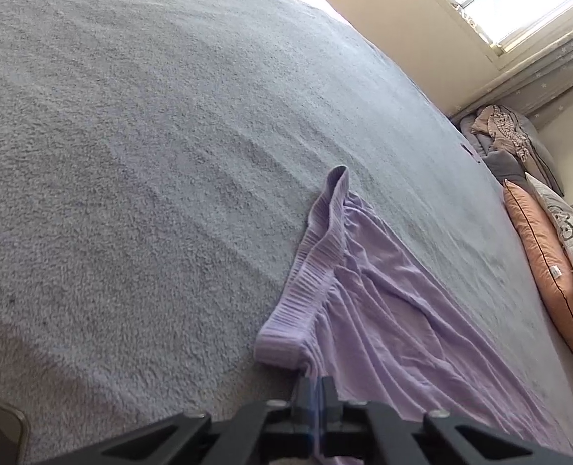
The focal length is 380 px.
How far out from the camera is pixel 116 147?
0.718 ft

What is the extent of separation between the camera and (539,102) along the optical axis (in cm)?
201.4

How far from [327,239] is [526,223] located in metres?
1.049

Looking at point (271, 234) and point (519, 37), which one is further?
point (519, 37)

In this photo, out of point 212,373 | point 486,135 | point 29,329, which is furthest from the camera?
point 486,135

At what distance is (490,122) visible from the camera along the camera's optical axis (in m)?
1.971

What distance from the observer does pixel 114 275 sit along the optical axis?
17.1cm

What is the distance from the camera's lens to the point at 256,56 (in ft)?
1.494

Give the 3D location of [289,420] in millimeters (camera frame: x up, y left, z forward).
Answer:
(-52, 0, 94)

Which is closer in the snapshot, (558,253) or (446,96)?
(558,253)

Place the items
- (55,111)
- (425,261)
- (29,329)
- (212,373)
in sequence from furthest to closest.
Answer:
(425,261) → (55,111) → (212,373) → (29,329)

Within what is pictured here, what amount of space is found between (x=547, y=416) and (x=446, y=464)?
1.872 feet

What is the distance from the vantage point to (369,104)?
2.193ft

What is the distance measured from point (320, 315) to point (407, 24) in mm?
2438

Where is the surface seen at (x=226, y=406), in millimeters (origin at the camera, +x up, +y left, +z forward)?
(-83, 30, 167)

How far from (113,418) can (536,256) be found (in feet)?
3.610

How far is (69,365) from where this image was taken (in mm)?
131

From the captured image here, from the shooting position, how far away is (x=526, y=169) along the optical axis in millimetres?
1651

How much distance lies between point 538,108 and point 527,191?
1.367 metres

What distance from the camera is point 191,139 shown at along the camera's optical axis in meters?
0.270

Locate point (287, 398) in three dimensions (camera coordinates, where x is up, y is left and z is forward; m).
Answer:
(-0.091, 0.000, 0.192)

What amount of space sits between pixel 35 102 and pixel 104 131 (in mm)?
56
